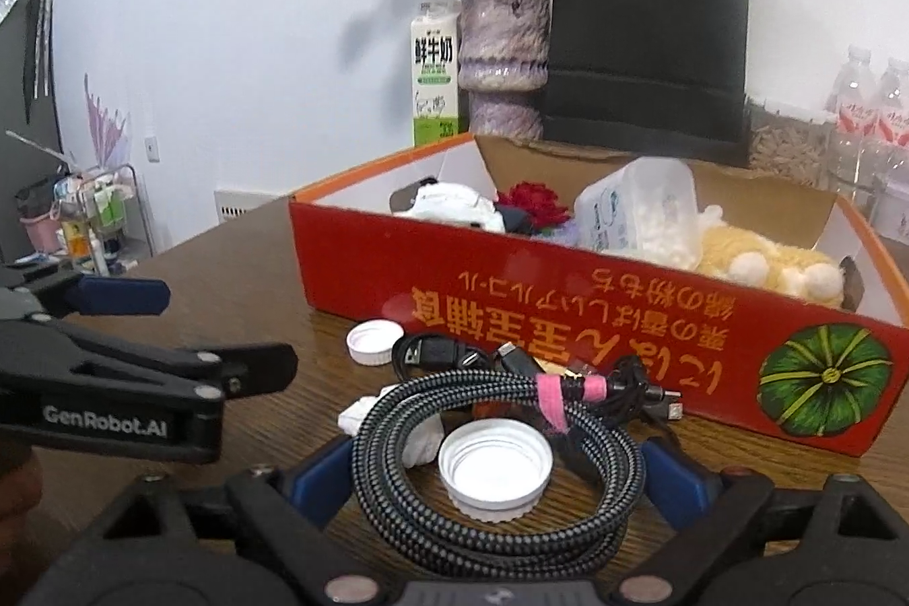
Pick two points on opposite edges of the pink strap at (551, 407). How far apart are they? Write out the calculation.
Actual span ~ 1.9 cm
Edges: (547, 374), (555, 429)
Span in pixels = sqrt((555 - 547)**2 + (429 - 374)**2) = 56 px
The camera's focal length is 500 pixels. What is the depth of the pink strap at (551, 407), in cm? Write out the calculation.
Depth = focal length * actual span / span in pixels = 500 * 1.9 / 56 = 17.0 cm
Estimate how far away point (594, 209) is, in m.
0.29
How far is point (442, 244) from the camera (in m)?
0.23
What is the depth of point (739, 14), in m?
0.46
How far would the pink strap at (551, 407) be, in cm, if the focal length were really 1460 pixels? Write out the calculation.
Depth = focal length * actual span / span in pixels = 1460 * 1.9 / 56 = 49.5 cm
